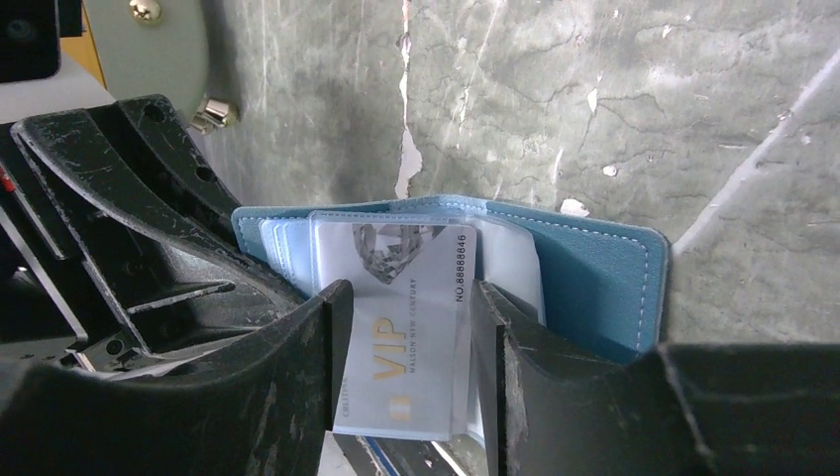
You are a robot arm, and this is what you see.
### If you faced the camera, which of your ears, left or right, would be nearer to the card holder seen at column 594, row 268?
left

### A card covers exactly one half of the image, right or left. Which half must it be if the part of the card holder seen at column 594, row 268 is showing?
left

